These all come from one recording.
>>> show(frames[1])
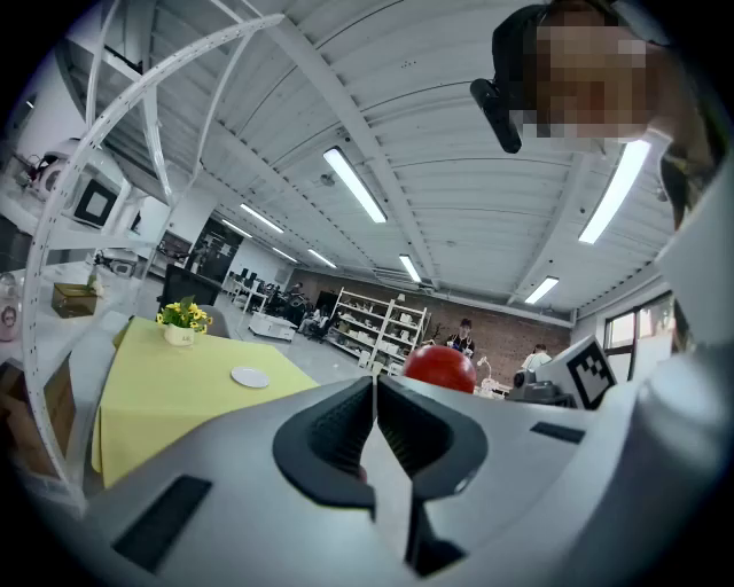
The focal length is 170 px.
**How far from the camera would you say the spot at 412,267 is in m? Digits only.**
3.63

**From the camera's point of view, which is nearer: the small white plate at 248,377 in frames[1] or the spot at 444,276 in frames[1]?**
small white plate at 248,377 in frames[1]

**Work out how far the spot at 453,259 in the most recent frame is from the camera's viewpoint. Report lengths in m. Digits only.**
3.45

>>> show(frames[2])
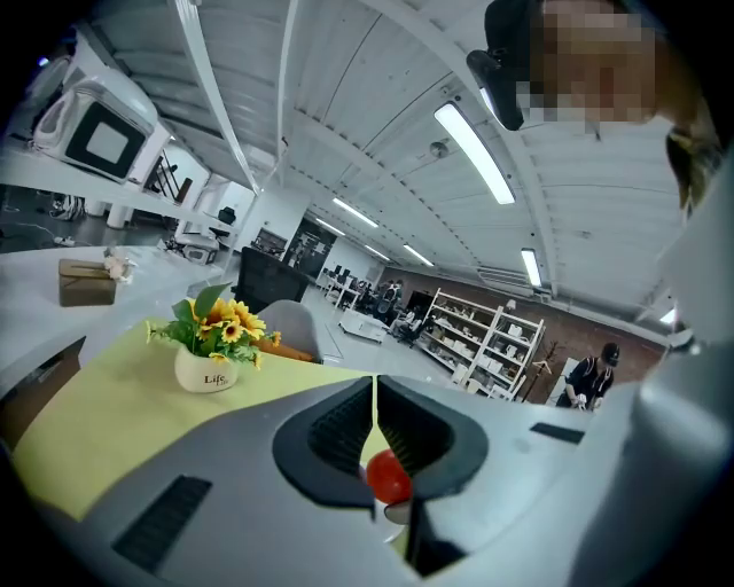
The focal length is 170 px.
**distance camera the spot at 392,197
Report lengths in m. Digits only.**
3.24

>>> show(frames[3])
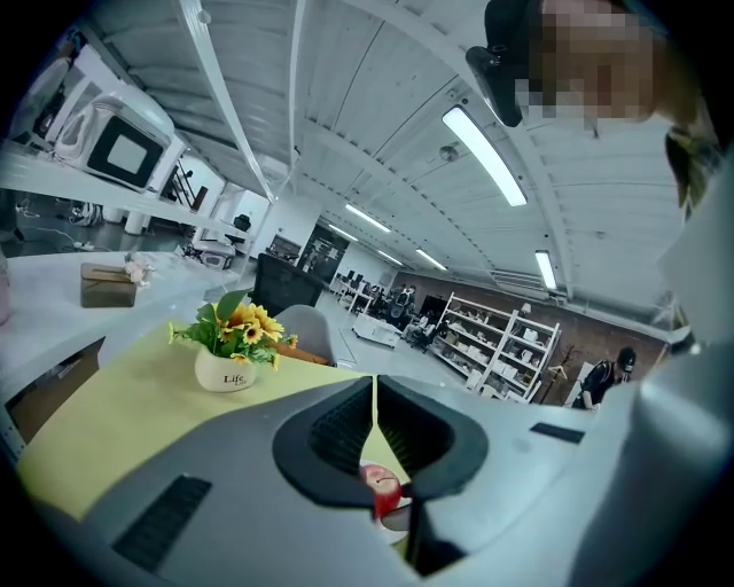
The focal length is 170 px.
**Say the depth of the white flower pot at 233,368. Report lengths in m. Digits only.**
0.26

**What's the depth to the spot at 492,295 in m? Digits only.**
4.11

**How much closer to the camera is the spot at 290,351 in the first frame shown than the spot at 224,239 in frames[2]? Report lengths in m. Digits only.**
0.55

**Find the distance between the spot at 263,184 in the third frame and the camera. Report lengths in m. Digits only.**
1.08

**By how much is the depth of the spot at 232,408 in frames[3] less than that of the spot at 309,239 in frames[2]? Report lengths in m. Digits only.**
4.42

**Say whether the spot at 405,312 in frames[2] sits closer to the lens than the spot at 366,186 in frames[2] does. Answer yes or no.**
No.

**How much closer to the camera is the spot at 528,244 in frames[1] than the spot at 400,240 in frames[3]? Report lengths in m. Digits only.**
2.88

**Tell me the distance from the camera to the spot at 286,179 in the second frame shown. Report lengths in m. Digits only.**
4.01

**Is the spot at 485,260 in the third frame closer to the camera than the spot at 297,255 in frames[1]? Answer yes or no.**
Yes.

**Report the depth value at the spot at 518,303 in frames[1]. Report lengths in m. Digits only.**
3.66

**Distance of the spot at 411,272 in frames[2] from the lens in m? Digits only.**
5.28

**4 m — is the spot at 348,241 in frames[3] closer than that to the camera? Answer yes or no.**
No.

